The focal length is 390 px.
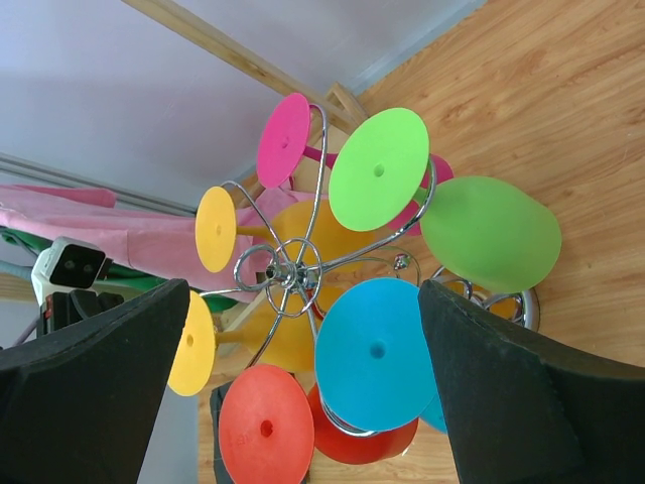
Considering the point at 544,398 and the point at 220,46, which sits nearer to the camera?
the point at 544,398

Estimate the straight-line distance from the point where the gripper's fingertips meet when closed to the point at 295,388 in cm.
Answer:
10.6

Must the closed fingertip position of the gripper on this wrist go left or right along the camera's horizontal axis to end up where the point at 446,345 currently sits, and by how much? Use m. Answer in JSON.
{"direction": "right", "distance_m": 0.046}

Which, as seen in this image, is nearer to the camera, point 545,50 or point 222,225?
point 222,225

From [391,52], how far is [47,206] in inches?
24.47

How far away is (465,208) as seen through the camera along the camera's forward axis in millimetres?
259

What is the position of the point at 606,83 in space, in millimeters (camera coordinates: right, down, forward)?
(334, -182, 452)

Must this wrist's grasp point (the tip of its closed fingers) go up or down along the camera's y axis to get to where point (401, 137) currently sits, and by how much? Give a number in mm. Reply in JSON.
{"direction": "up", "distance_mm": 76}

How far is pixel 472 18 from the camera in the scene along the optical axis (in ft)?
1.972

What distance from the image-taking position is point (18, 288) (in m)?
0.628

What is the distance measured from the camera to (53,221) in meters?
0.452

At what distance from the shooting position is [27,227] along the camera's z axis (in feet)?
1.434

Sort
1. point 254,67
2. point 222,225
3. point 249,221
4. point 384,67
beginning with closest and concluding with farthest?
1. point 222,225
2. point 254,67
3. point 384,67
4. point 249,221

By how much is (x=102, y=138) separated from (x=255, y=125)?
1.075 feet

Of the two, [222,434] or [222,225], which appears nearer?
[222,434]

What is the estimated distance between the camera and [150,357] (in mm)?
117

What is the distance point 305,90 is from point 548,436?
1.858 feet

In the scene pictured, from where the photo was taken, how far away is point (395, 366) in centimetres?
18.9

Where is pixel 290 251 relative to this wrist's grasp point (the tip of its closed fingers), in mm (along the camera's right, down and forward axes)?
(-16, -10, 154)

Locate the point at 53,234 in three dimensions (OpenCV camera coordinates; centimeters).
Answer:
(-30.1, -0.6, 43.9)

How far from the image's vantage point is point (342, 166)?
0.822 ft

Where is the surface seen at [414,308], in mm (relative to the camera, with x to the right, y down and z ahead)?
(47, 34, 193)

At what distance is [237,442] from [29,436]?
20.0 centimetres

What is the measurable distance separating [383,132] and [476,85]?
0.425 meters

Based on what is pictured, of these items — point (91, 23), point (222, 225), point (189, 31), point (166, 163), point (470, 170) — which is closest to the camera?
point (222, 225)

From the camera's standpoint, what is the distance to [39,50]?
0.627 metres

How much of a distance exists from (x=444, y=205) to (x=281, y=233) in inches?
6.62
